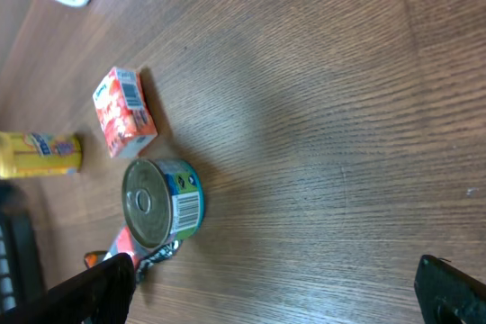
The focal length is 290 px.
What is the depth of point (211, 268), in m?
0.243
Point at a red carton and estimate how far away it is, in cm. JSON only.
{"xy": [125, 110], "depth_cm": 26.1}
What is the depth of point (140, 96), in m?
0.277
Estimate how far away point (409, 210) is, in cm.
14.5
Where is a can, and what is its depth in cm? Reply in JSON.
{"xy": [161, 202], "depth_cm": 22.8}
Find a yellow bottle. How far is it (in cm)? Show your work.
Location: (35, 155)
Edge pixels: (36, 133), (36, 175)
Size in pixels = 175 - 133 = 42 px
Actual size: about 5.4 cm
Distance = focal length * actual size / size in pixels = 290 * 5.4 / 42 = 37.3 cm
